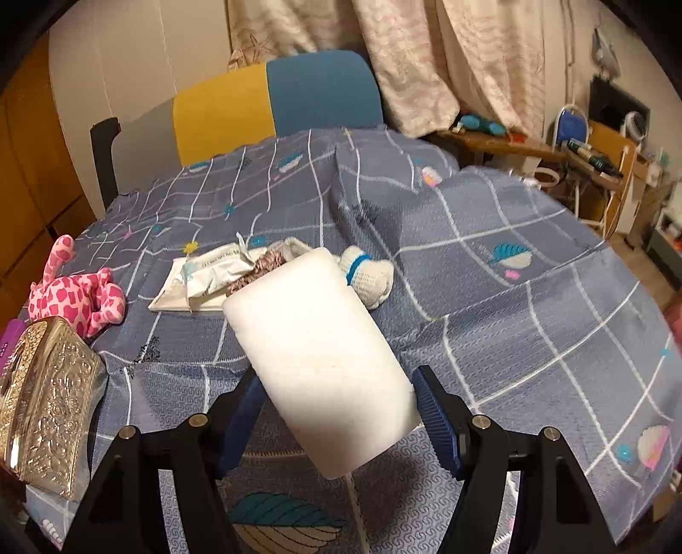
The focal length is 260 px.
Which of the spot at (332, 150) and the spot at (480, 412) is at the greater distance from the camera?

the spot at (332, 150)

Camera distance of the spot at (322, 512) (m)? No need to be exact.

0.12 m

Estimate how far the spot at (503, 438) lies from the spot at (480, 412) in the physical scene. Measure in m. No need to be exact.

0.11 m

camera to the spot at (521, 416) distance pls
Measure in m. No need to be exact.

0.15 m

